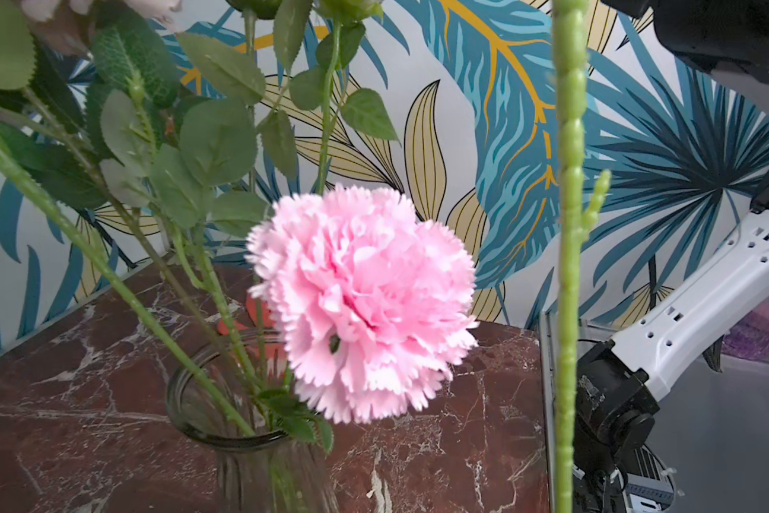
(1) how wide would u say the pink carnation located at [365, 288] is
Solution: 0.063m
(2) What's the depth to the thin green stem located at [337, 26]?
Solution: 0.282m
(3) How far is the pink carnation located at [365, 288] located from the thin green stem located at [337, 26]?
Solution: 0.255m
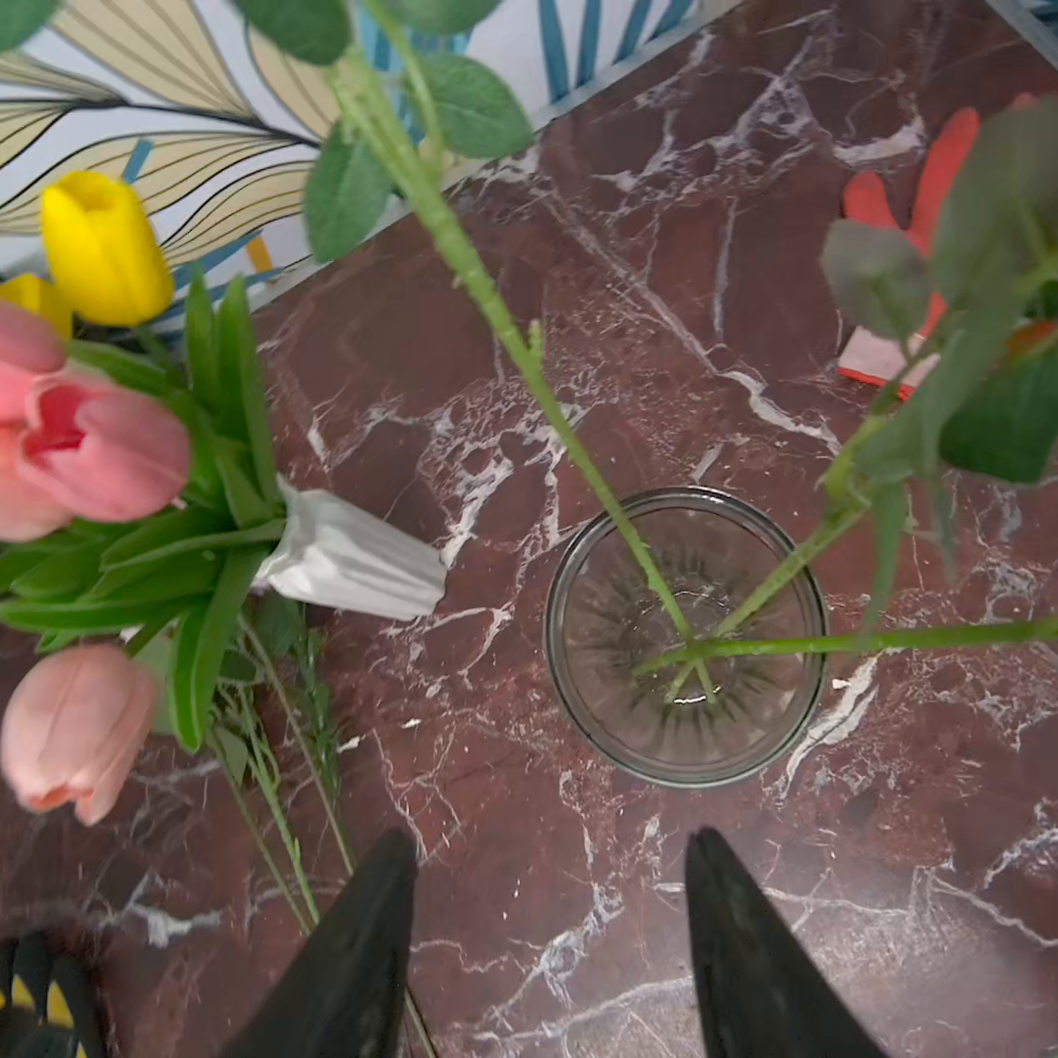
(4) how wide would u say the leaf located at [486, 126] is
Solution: 0.019m
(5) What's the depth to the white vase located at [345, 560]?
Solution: 0.335m
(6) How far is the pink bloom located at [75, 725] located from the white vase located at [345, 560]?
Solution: 0.173m
